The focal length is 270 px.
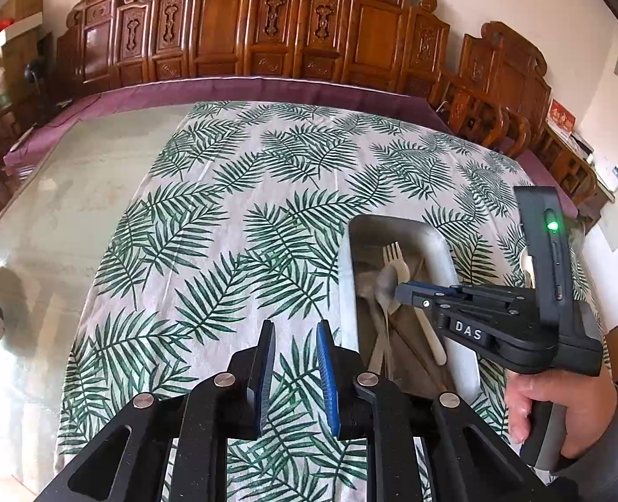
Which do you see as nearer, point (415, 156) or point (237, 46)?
point (415, 156)

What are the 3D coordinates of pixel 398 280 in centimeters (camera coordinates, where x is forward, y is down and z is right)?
(28.5, 3.2, 9.9)

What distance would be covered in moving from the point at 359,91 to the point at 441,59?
496 mm

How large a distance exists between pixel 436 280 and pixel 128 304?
35.4 centimetres

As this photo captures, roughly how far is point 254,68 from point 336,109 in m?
0.710

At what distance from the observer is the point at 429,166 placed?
19.05 inches

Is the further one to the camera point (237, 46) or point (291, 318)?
point (237, 46)

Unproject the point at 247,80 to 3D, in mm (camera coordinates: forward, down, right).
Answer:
(936, -713, -244)

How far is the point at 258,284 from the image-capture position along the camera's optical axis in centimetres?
28.1

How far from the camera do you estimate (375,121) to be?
0.567m

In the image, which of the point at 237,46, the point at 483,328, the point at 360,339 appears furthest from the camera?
the point at 237,46

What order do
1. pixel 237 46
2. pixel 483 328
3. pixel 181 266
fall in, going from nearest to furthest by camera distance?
pixel 483 328 → pixel 181 266 → pixel 237 46

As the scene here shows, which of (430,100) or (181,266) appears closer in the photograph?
(181,266)

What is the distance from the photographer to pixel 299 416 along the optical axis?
20.7 centimetres

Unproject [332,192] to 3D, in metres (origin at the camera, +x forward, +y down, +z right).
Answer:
(0.386, -0.085, 0.035)

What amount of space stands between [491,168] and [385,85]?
750 millimetres

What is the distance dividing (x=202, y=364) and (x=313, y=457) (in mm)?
134

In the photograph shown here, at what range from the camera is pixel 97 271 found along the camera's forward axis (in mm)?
255

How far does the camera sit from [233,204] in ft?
1.134

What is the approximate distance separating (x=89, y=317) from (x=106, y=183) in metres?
0.246

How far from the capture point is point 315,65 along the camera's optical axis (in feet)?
3.256

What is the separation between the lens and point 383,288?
0.914 ft

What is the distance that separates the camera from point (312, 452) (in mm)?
187
